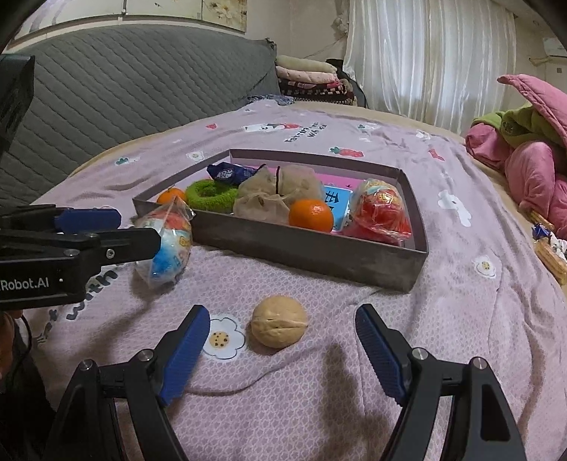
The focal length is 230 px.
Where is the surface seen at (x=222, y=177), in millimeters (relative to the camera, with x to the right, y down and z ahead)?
(-75, -66, 270)

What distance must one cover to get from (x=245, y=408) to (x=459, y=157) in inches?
29.44

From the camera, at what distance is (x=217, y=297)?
0.16 metres

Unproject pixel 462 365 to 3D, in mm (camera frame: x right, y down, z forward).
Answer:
(71, 52, 58)

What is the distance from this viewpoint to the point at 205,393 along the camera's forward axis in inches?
3.96

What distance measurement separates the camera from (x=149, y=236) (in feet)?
0.39

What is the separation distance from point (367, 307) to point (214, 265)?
0.13 metres

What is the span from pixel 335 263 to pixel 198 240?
0.13 meters

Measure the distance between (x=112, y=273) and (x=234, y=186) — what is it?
0.17 meters

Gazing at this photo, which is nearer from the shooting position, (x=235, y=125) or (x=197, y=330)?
(x=197, y=330)

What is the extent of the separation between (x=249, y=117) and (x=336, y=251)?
769mm

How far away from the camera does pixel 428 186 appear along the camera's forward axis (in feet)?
1.11

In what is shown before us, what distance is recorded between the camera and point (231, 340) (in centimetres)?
13.3

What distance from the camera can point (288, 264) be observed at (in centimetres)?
18.6

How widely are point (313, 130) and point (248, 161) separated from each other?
302 mm

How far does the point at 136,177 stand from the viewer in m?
0.37

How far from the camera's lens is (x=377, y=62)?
1.93m

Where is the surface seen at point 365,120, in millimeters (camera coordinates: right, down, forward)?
(309, -422, 766)

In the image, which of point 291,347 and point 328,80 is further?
point 328,80

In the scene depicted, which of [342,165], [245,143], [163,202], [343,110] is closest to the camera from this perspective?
[163,202]

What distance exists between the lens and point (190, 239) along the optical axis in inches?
7.23

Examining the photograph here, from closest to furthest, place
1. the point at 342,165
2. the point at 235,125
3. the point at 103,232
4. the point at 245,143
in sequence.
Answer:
the point at 103,232
the point at 342,165
the point at 245,143
the point at 235,125

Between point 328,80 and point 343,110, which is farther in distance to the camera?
point 328,80
